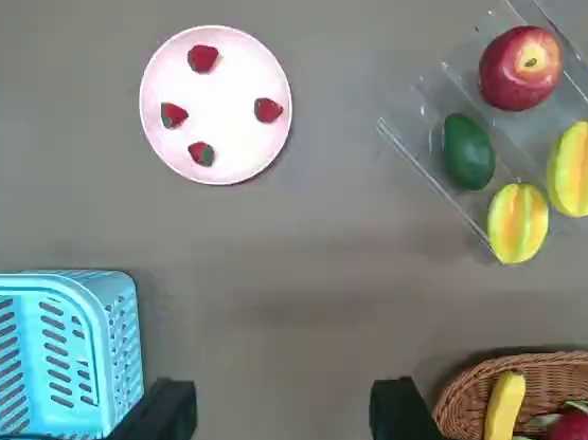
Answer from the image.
(1) Which of the red apple at (519, 67) or the green fruit at (465, 144) has the larger y coordinate if y increases upward in the image?
Solution: The red apple.
(2) Suppose another picture is butted against this photo's left edge. Is the blue basket at (56, 355) nearer that shared border than the opposite edge?
Solution: Yes.
(3) Turning the photo upside down by spinning it 180 degrees, on which side would the blue basket at (56, 355) appear, left or right?
Solution: Right.
(4) Suppose the lens faces north horizontally: is the green fruit at (465, 144) more to the west or east of the image centre?
Solution: East.
